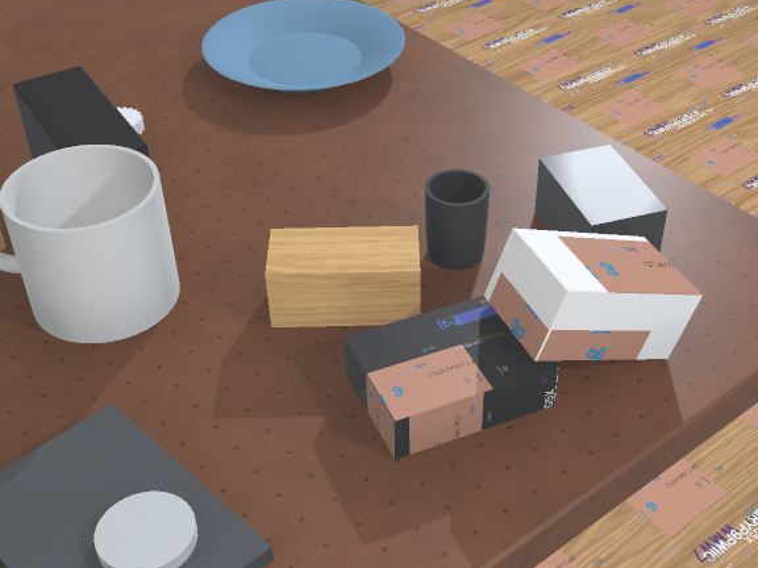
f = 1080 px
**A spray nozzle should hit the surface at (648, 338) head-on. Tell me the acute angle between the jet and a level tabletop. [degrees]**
0

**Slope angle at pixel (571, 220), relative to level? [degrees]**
90

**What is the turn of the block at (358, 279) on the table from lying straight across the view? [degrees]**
0

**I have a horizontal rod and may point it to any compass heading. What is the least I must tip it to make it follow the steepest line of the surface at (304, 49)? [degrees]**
0

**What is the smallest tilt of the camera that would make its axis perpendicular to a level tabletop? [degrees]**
51

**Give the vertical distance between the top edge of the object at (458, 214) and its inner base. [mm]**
46

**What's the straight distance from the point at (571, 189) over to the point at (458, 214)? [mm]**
73

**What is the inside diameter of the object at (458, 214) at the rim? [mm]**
33

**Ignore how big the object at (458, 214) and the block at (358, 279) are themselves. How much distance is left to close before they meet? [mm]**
15

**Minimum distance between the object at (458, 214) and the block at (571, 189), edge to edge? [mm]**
44

